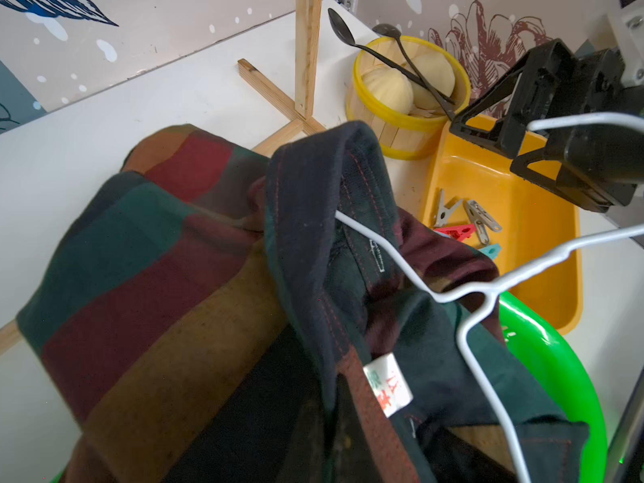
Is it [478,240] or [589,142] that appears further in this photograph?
[478,240]

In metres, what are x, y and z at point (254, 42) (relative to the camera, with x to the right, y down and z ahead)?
(-0.116, -0.317, 0.456)

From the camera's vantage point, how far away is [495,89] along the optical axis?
0.206 metres

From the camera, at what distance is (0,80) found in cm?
33.9

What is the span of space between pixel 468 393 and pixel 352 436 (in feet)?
0.304

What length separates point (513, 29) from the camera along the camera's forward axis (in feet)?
1.334

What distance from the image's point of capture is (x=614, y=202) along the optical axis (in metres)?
0.197

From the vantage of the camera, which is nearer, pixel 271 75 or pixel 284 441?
pixel 284 441

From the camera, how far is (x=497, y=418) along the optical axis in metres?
0.125

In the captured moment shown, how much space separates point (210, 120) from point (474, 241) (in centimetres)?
38.7

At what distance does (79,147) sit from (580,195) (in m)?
0.531

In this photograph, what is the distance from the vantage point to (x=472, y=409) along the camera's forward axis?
0.414 ft

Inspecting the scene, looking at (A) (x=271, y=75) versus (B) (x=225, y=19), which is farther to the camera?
(B) (x=225, y=19)

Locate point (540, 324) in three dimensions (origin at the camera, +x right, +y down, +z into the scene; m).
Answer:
(0.172, 0.061, 0.215)

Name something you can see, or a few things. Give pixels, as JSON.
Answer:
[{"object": "hanger", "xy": [481, 289]}]

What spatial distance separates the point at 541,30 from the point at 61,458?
2.349 feet

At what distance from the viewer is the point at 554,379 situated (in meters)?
0.211

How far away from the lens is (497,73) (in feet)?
1.498
